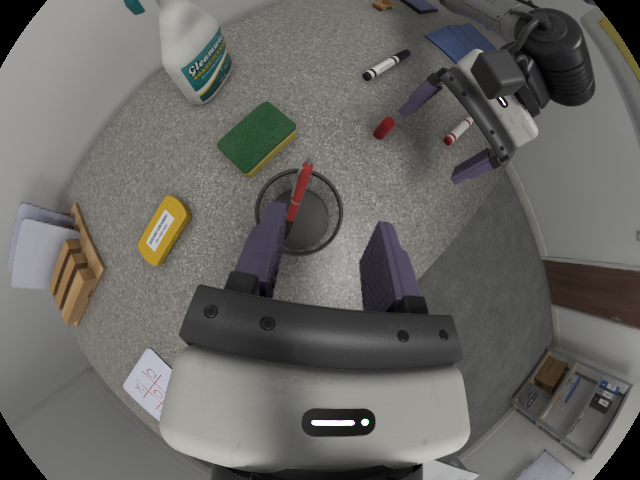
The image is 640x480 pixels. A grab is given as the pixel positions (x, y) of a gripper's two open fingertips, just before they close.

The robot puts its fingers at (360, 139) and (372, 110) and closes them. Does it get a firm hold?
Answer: No

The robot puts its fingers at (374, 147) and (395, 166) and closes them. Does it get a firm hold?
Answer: No

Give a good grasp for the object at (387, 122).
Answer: [[370, 122], [391, 139]]

